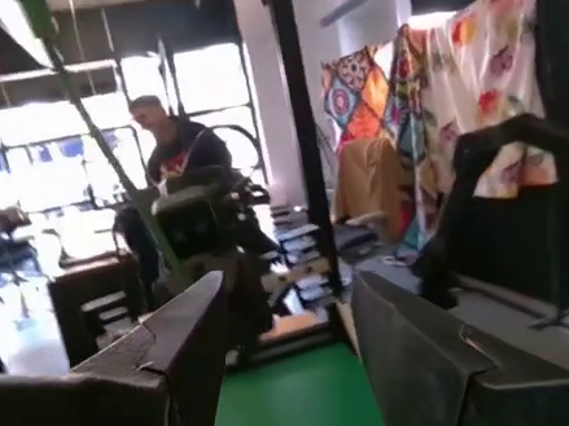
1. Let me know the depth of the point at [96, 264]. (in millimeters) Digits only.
1657
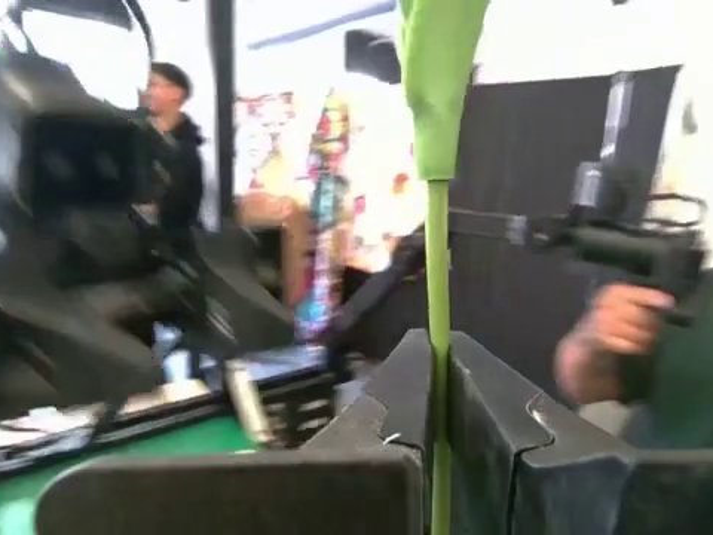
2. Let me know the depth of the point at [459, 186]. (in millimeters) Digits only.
2350
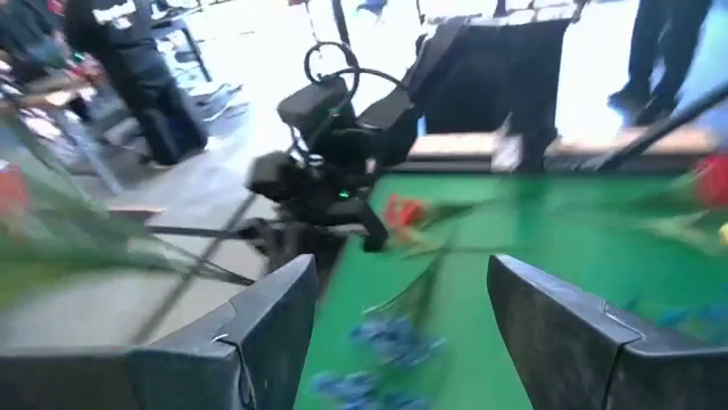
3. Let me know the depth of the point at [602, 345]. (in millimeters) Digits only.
60
